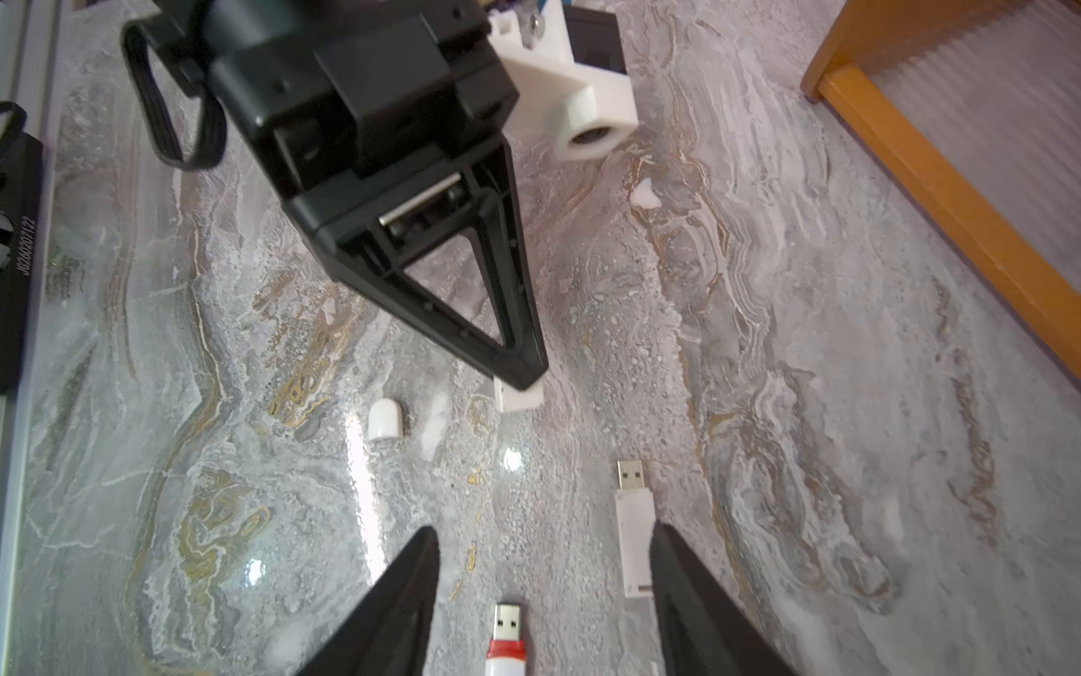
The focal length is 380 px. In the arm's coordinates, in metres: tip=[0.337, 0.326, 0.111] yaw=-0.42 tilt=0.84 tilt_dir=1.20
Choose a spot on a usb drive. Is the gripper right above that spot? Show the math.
Usb drive: at (636, 515)
Spot straight below the gripper: (551, 521)
Gap right in the image ~ 0.039 m
Gap up in the image ~ 0.003 m
Image right, in the arm's axes = (cos(yaw), sin(yaw)) = (cos(-0.42), sin(-0.42)) = (0.913, -0.408)
Image up, in the arm's axes = (-sin(yaw), cos(yaw)) = (0.408, 0.913)
Move = gap right * image right + gap up * image up = 0.039 * (0.913, -0.408) + 0.003 * (0.408, 0.913) = (0.037, -0.013) m
Target = tip + move = (0.337, 0.326) + (0.037, -0.013) = (0.374, 0.313) m
Length of the move = sqrt(0.037**2 + (-0.013)**2) = 0.039 m
Lined up (within 0.02 m)? 0.039 >= 0.02, so no
